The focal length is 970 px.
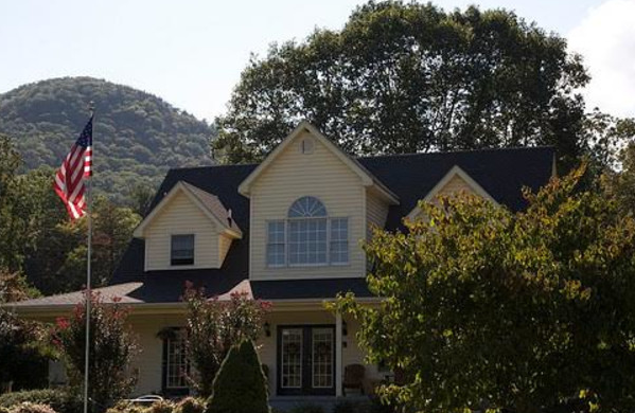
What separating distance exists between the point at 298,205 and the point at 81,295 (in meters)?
7.33

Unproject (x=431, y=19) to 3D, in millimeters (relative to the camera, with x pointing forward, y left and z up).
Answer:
(51673, -6035, 9864)

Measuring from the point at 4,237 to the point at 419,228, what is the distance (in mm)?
45014

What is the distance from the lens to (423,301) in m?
15.0

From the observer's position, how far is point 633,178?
37.8 meters

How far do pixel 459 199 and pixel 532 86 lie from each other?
3557 cm

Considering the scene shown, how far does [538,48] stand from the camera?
5135cm

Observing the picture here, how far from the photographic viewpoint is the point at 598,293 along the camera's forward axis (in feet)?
47.4

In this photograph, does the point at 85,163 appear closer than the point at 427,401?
No

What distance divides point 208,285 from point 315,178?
4.73 meters

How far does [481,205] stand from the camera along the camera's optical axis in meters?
16.0

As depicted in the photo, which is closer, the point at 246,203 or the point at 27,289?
the point at 246,203

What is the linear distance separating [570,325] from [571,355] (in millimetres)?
595

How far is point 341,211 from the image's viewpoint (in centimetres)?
3016

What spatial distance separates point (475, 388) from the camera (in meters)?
15.1

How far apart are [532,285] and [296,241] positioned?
16.7 meters

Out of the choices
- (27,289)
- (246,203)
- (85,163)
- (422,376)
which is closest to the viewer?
(422,376)

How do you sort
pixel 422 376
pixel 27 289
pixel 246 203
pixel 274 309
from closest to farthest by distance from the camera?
pixel 422 376, pixel 274 309, pixel 246 203, pixel 27 289

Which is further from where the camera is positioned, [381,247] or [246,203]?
[246,203]

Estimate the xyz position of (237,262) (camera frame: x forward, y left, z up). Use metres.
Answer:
(31.46, 2.57, -1.80)

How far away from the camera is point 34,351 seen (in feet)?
89.3

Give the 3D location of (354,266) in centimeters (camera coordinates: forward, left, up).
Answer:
(2969, -113, -183)

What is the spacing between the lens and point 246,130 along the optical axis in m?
53.3
